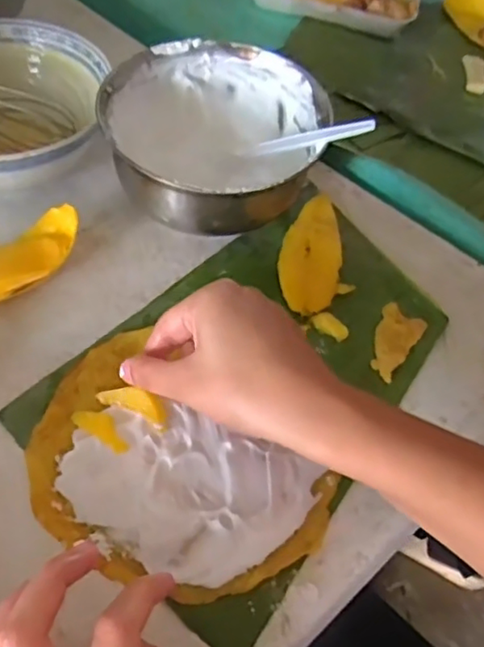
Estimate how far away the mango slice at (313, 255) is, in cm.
44.0
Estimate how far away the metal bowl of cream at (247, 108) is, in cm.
45.1
